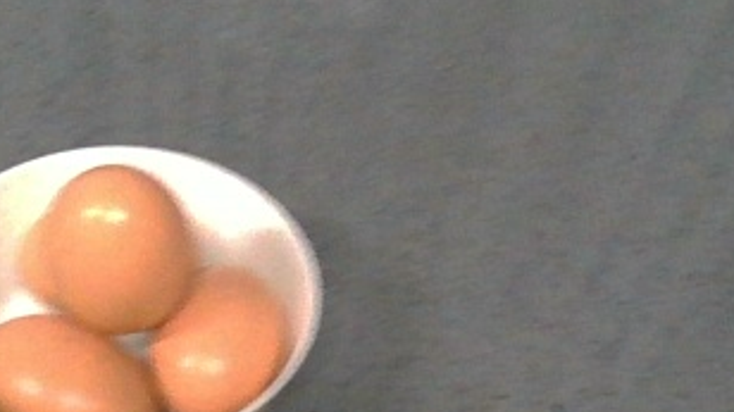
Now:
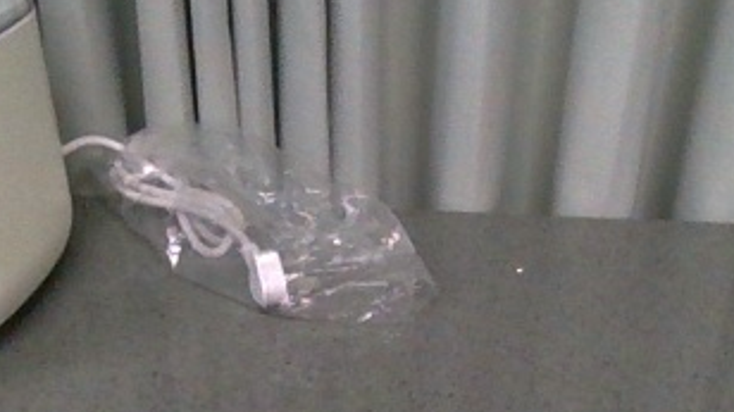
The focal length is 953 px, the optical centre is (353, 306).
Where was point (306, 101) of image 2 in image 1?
out of view
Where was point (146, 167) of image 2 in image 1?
out of view
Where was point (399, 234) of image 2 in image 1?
out of view
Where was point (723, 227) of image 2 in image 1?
out of view
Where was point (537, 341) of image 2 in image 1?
[517, 39]
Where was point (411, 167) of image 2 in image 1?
out of view
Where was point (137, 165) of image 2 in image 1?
out of view
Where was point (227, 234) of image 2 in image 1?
out of view
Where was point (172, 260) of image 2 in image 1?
out of view
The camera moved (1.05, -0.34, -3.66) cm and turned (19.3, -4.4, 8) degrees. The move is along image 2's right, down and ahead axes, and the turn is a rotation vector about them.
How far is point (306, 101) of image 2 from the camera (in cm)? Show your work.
Same point in image 1: out of view, so can't triangulate
Depth by eye ≈ 66.5 cm
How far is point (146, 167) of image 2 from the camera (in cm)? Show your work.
Same point in image 1: out of view, so can't triangulate
Depth by eye ≈ 66.2 cm
